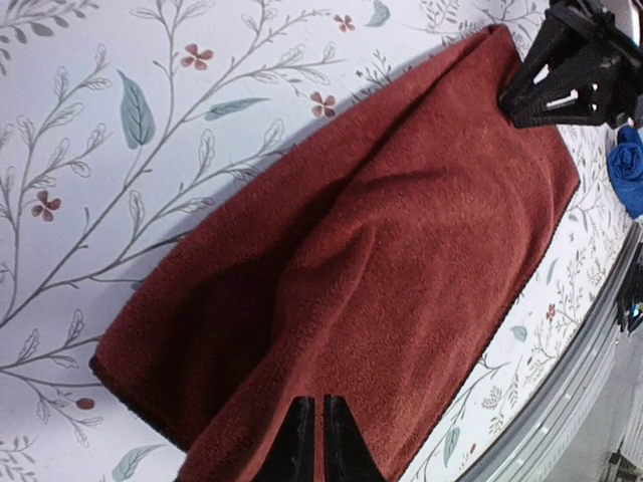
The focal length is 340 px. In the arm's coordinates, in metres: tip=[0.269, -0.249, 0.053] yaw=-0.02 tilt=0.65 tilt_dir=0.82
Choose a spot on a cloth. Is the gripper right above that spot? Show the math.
Cloth: at (402, 231)
Where the gripper would land: (290, 383)
Error right in the picture ~ 0.062 m
Error up in the picture ~ 0.055 m
Picture right, in the arm's axes = (cos(yaw), sin(yaw)) = (cos(-0.02), sin(-0.02)) = (1.000, -0.020)
Picture up, in the arm's axes = (-sin(yaw), cos(yaw)) = (0.020, 1.000)
Move = error right * picture right + error up * picture up = 0.062 * (1.000, -0.020) + 0.055 * (0.020, 1.000) = (0.063, 0.054) m
Goal = tip + move = (0.269, -0.249) + (0.063, 0.054) = (0.332, -0.195) m
Length of the move = sqrt(0.063**2 + 0.054**2) = 0.083 m
Lined up (within 0.02 m)? 0.083 >= 0.02, so no
